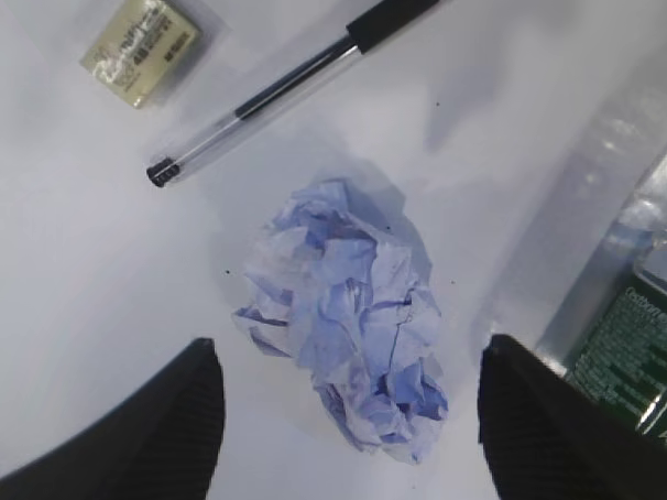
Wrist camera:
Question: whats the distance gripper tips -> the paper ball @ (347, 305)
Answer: 0.03 m

